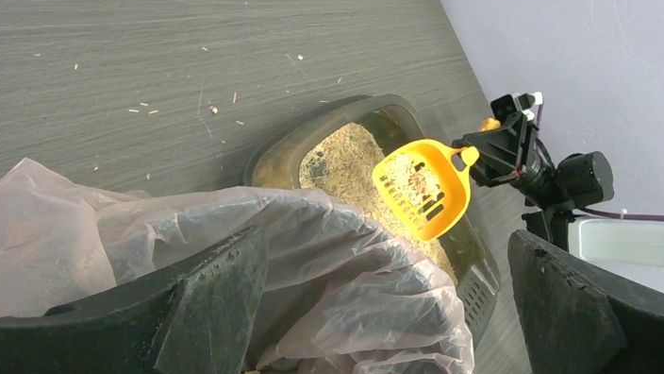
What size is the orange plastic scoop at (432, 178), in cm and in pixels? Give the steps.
Actual size ≈ 10.4 cm
Endpoints: (402, 146), (464, 212)
Apparent size = √((464 − 402)² + (212 − 146)²) = 91 px
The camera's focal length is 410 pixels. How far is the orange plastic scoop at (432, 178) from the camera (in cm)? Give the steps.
Depth = focal length × actual size ÷ apparent size = 410 × 10.4 ÷ 91 = 46.9 cm
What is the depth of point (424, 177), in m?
0.47
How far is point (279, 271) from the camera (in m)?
0.25
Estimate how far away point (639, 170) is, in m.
0.70
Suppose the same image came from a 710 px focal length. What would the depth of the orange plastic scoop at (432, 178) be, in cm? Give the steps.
Depth = focal length × actual size ÷ apparent size = 710 × 10.4 ÷ 91 = 81.1 cm
